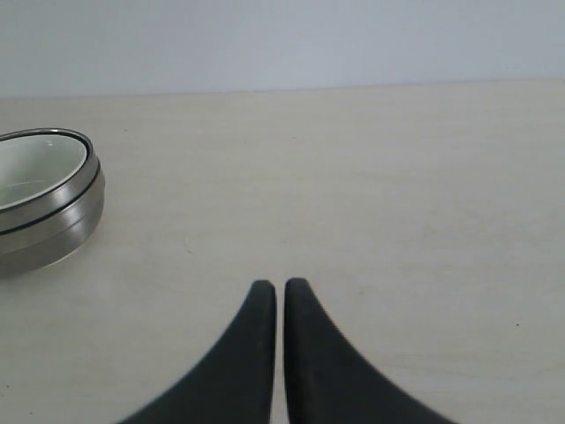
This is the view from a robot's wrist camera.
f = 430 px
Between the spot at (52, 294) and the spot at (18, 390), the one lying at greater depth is the spot at (52, 294).
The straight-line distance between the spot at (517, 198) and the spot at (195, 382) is 420 mm.
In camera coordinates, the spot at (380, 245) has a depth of 373 mm.
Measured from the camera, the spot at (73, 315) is 328 mm away.
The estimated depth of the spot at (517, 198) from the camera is 416 mm.
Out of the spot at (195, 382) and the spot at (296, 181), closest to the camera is the spot at (195, 382).
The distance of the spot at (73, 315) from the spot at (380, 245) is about 248 mm.
